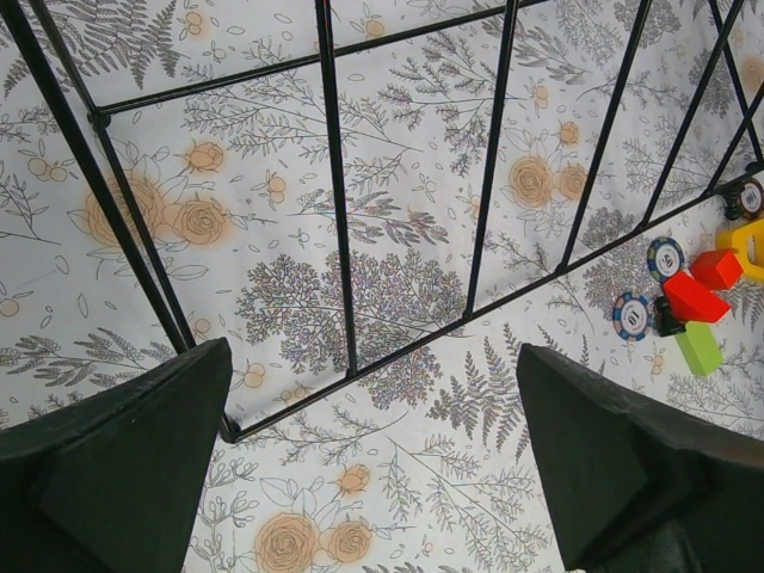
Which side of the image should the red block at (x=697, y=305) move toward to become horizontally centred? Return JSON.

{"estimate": "left"}

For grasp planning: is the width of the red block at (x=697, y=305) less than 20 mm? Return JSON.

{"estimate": false}

